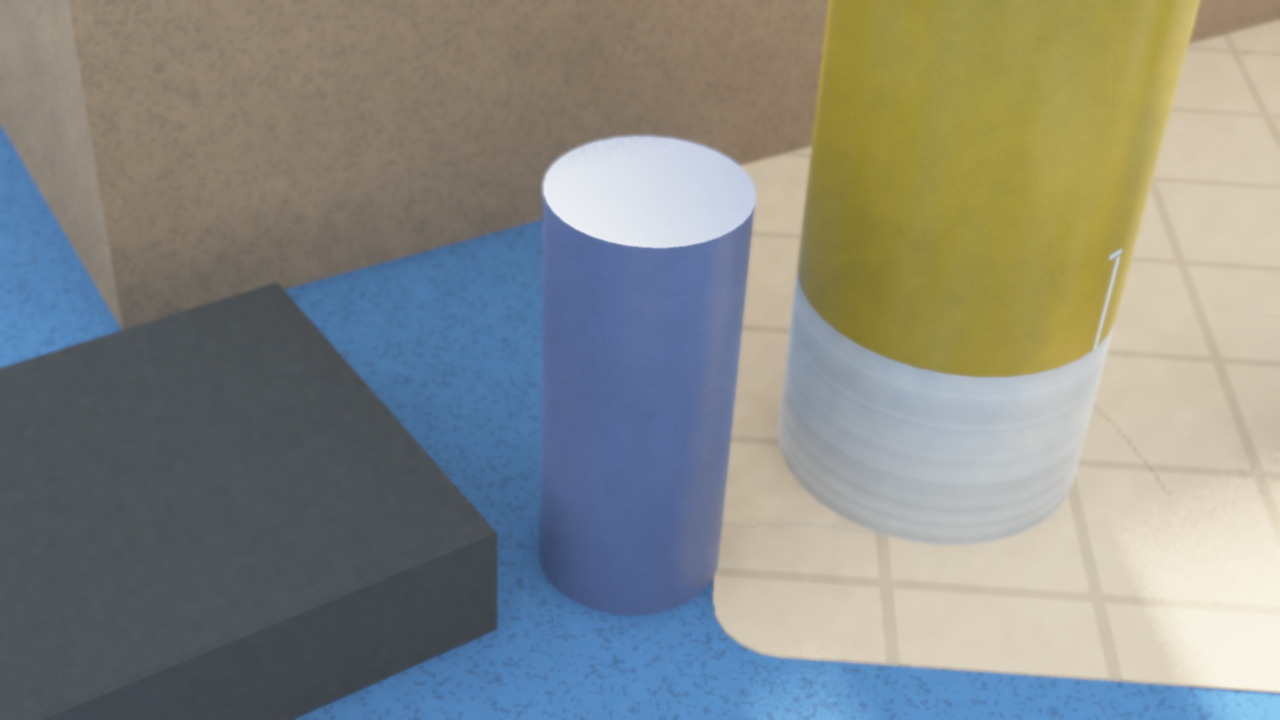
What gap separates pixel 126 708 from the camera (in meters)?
0.259

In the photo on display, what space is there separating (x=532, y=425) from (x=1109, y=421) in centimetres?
12.0

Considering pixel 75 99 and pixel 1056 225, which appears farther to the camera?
pixel 75 99

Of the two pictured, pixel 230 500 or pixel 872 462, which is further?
pixel 872 462

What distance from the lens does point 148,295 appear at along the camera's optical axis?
0.363 metres

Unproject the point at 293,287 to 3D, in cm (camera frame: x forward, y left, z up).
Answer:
(38.2, 7.7, 1.6)

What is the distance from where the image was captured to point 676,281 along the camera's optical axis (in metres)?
0.262

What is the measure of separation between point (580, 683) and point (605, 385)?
54mm

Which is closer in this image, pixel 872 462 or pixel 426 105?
pixel 872 462

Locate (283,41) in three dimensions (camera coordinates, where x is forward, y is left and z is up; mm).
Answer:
(347, 72, 64)

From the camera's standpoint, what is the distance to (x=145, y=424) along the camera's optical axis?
303 mm

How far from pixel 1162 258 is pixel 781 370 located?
0.107 m

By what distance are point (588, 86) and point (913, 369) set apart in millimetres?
128

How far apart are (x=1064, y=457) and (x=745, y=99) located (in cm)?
14.0

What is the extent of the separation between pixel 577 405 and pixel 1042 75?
90 mm

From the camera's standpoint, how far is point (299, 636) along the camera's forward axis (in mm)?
272

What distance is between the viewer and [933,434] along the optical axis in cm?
30.8

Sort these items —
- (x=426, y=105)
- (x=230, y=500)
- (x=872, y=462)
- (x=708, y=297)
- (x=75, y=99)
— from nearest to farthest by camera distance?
(x=708, y=297)
(x=230, y=500)
(x=872, y=462)
(x=75, y=99)
(x=426, y=105)

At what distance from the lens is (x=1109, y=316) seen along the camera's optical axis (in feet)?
1.005

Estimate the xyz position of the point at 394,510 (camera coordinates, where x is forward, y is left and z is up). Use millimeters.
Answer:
(288, 41, -25)

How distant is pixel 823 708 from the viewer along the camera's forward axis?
0.952 feet

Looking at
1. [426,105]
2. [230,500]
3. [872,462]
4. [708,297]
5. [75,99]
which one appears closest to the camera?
[708,297]

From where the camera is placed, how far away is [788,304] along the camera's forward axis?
385mm
